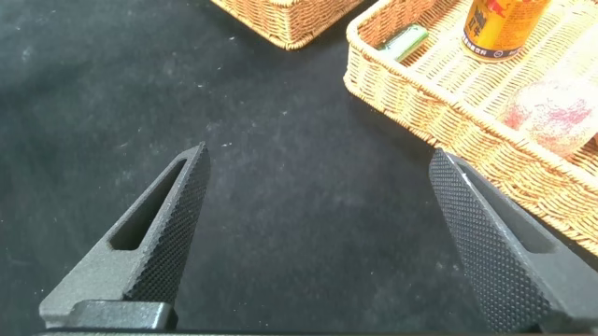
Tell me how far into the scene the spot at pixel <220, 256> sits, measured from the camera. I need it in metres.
0.272 metres.
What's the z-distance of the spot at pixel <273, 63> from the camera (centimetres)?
38.0 centimetres.
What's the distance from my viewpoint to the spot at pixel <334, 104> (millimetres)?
It's 341 millimetres away.
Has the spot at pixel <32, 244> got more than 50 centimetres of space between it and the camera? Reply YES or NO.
NO
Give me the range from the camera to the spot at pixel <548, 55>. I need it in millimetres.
Maybe 340 millimetres.
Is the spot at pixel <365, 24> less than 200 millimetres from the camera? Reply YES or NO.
NO
